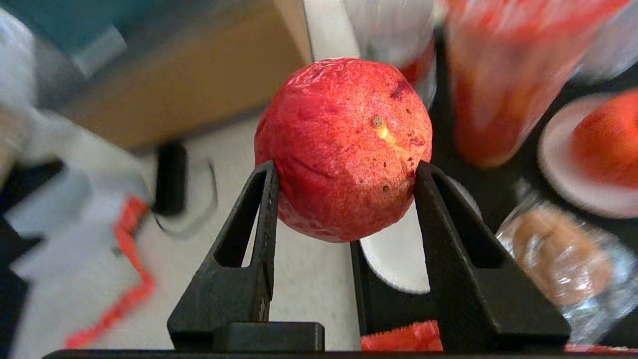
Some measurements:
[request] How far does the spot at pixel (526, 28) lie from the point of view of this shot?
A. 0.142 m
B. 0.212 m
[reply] A
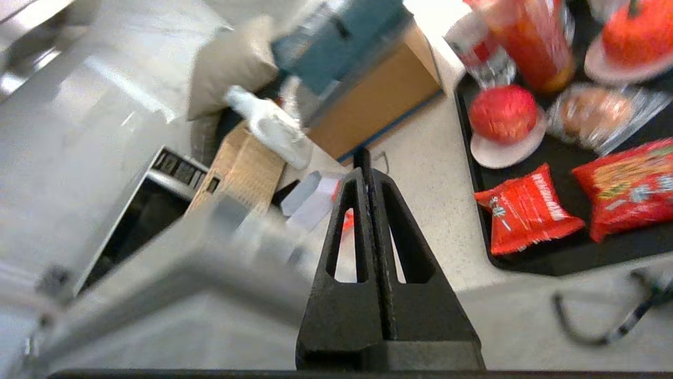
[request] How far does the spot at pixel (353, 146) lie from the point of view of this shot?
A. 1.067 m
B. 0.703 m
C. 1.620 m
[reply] B
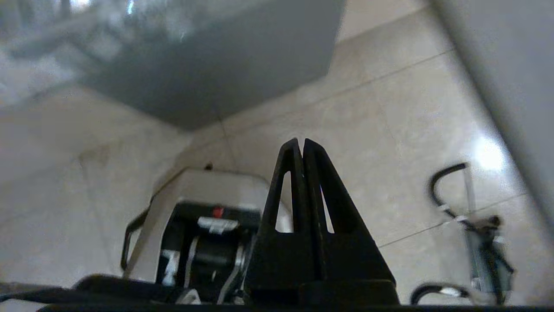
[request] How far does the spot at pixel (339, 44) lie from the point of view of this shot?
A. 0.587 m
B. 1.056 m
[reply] B
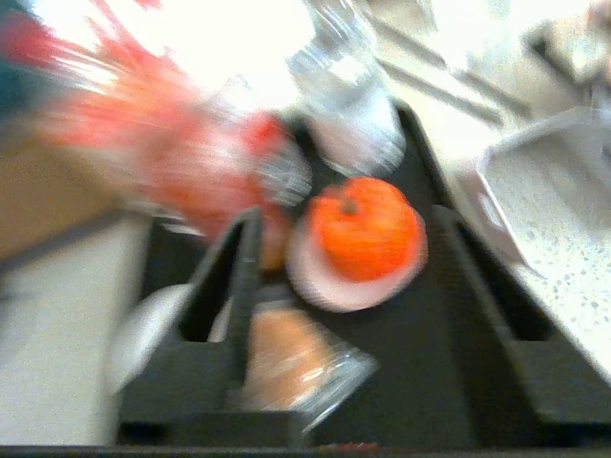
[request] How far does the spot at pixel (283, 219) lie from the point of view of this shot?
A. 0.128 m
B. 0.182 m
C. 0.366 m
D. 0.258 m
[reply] C
